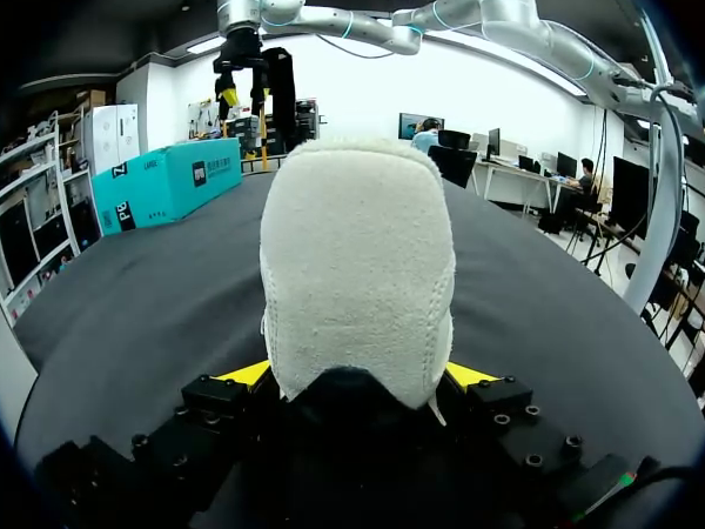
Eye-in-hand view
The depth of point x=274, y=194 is 6.7cm.
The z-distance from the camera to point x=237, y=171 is 69.1cm.
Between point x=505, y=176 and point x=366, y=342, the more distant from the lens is point x=505, y=176.
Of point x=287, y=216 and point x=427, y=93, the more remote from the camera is point x=427, y=93.
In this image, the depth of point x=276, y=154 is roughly 255.8cm.
